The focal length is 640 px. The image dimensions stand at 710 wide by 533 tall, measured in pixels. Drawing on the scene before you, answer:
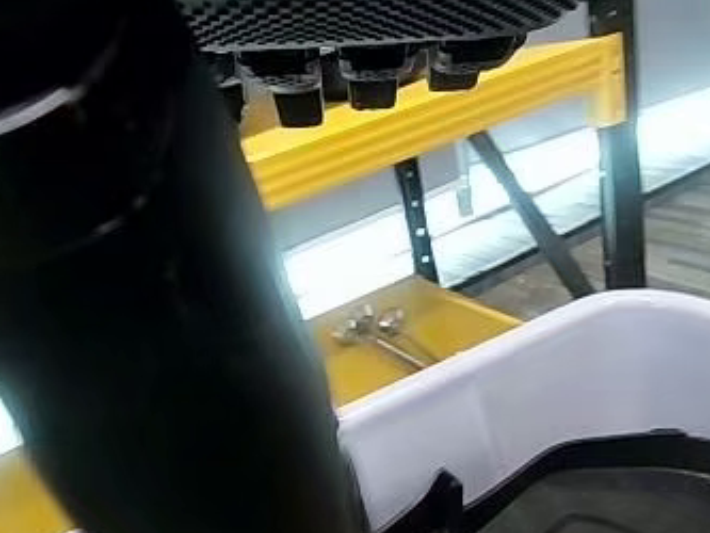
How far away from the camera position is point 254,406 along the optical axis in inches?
2.40

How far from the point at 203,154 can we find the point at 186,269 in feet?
0.033

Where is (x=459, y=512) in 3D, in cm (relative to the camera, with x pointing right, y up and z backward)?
(5.7, -13.7, -36.1)

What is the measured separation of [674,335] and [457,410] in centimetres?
12.8

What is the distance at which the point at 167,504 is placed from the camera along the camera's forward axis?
6.1 centimetres

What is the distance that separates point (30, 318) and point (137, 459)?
17mm

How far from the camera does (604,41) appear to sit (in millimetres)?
711

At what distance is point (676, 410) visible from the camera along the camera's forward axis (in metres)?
0.375

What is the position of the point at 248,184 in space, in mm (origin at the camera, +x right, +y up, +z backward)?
(-11, 8, -62)

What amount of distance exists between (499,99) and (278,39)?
59.6 centimetres

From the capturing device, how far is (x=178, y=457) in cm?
5.9

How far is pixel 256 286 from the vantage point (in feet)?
0.198

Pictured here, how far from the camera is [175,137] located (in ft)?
0.173

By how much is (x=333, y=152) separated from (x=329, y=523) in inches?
19.87

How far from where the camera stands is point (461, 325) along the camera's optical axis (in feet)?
3.530

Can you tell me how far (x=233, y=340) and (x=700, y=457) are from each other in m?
0.362

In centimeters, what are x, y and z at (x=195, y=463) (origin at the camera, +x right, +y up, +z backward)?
(-1.5, -1.9, -6.0)

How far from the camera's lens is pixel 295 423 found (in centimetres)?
6.5
